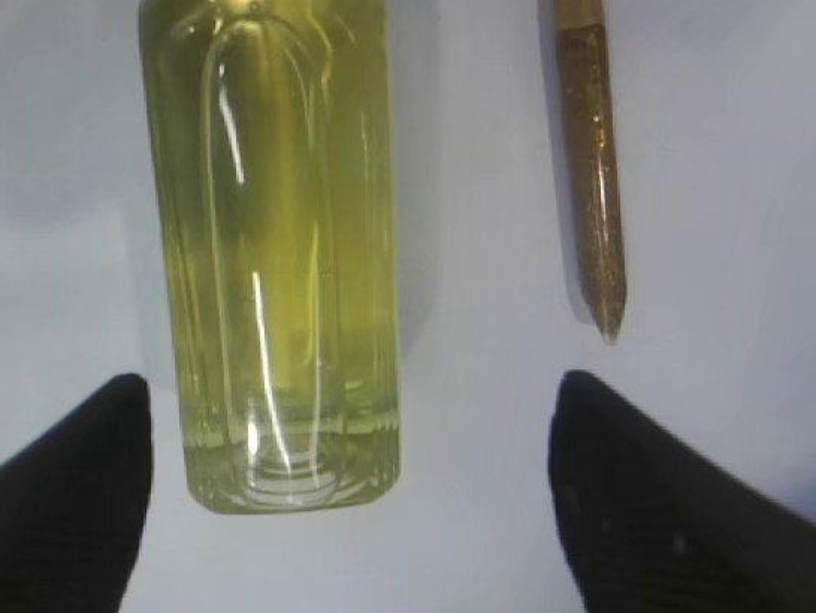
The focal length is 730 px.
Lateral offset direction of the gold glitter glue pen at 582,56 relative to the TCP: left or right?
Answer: right
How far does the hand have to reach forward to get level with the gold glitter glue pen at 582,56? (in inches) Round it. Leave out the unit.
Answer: 5
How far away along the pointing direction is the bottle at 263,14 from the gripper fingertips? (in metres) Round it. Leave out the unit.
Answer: 0.07
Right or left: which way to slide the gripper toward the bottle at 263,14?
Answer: left
